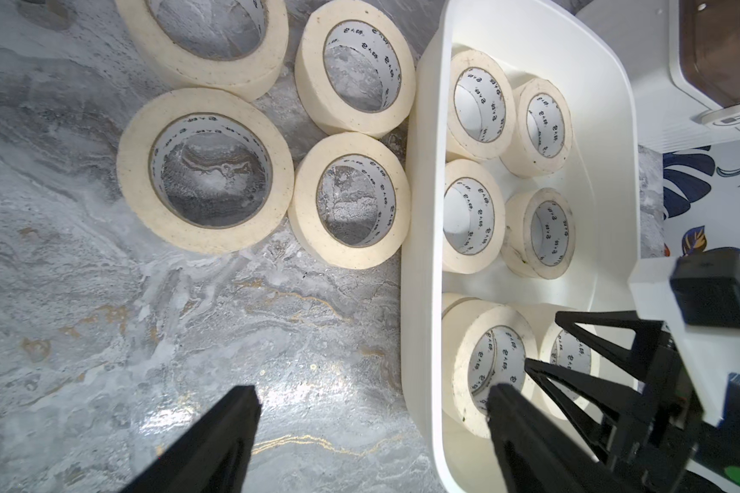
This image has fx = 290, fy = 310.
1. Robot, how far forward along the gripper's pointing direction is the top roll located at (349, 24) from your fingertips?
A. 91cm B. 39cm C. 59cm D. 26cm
D
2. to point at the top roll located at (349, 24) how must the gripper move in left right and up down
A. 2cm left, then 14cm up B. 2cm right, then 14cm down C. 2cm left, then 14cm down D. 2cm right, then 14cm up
A
